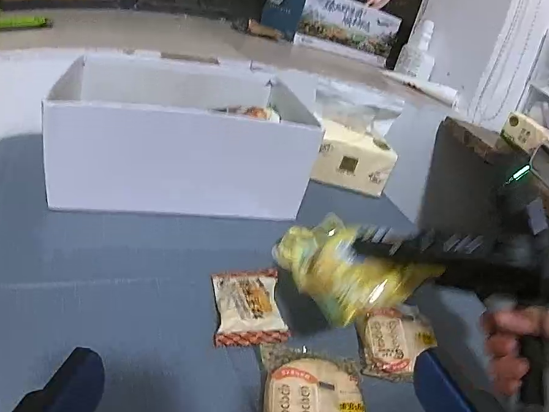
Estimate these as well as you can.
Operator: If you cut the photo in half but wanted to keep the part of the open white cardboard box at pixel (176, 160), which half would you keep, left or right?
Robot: Left
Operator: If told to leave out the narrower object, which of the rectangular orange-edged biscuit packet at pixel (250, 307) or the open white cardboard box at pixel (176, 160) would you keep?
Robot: The open white cardboard box
